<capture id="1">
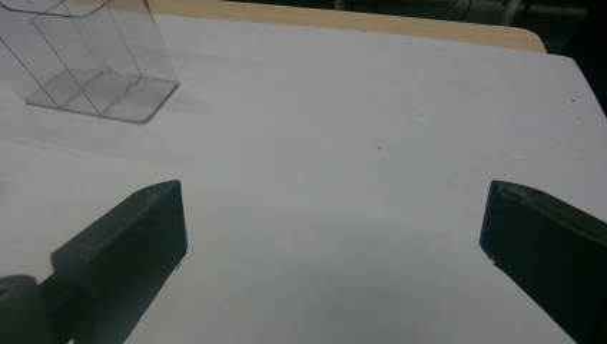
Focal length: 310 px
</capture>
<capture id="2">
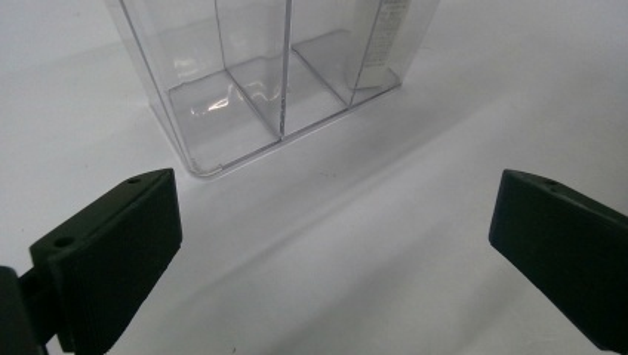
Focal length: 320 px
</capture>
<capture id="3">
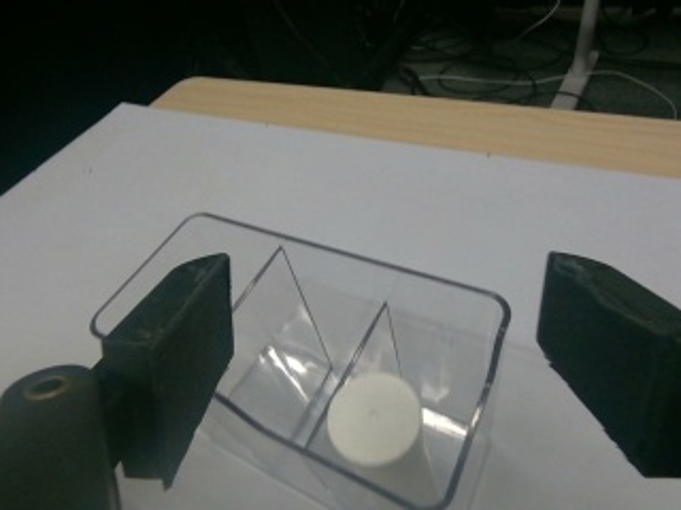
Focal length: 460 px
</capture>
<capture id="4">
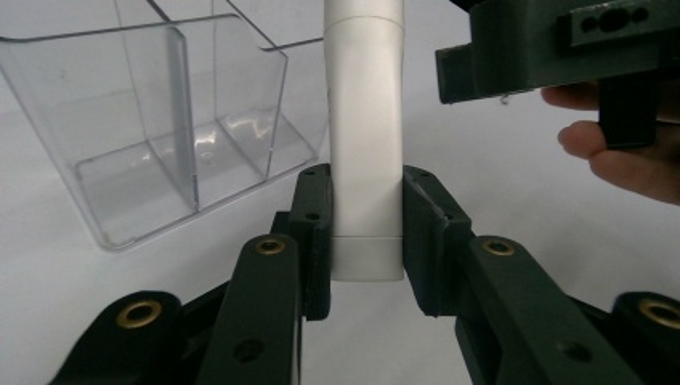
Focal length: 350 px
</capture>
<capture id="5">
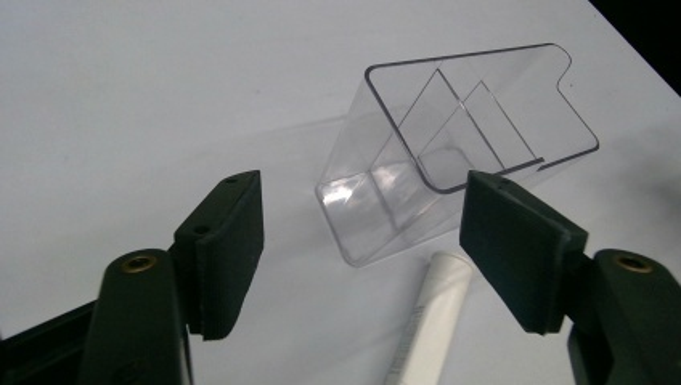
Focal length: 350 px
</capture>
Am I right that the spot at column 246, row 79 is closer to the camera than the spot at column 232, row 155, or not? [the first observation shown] No
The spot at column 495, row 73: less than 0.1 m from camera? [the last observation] No
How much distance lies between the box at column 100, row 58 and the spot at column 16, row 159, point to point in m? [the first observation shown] 0.098
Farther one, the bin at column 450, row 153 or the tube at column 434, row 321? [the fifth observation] bin
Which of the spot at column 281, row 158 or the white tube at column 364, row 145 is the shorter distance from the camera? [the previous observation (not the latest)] white tube at column 364, row 145
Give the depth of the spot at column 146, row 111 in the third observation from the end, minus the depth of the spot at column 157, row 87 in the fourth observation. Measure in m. 0.380
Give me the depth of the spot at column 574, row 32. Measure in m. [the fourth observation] 0.081
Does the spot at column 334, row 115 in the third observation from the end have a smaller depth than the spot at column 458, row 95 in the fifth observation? No
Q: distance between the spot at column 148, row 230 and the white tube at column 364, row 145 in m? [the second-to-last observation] 0.127
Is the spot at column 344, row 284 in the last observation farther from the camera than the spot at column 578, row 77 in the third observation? No
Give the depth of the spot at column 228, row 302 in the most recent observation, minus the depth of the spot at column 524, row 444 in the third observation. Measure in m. -0.121
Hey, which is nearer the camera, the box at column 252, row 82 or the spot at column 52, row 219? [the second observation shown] spot at column 52, row 219
